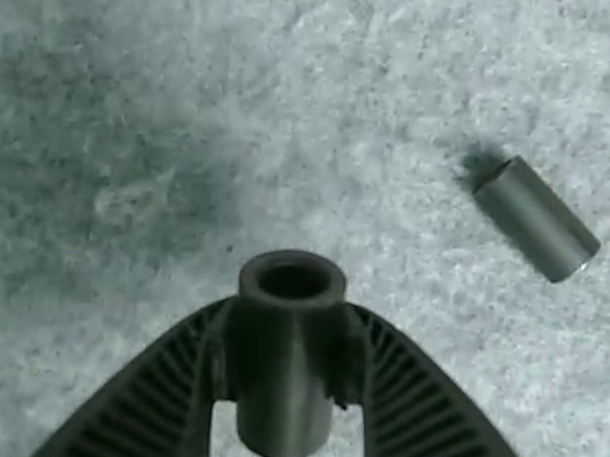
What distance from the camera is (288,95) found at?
0.189 m

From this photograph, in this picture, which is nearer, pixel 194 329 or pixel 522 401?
pixel 194 329

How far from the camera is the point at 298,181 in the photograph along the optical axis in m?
0.187

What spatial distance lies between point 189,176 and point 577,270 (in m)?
0.116

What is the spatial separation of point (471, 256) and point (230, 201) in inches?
2.79

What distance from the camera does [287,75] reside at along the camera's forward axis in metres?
0.190

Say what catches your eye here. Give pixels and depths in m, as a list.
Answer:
- gripped sleeve (288, 357): 0.111 m

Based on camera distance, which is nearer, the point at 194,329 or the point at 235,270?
the point at 194,329

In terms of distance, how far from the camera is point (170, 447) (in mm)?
89

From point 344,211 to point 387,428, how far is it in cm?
9.8

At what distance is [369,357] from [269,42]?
0.375 feet

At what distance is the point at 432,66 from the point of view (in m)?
0.192

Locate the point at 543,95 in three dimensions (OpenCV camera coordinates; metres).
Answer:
(0.072, -0.040, 0.192)

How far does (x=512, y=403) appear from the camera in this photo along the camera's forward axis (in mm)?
184

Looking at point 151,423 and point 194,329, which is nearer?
point 151,423

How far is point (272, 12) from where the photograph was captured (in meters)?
0.192

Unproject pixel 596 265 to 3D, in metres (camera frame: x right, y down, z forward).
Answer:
(0.085, 0.011, 0.188)

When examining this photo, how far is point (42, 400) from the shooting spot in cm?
17.9
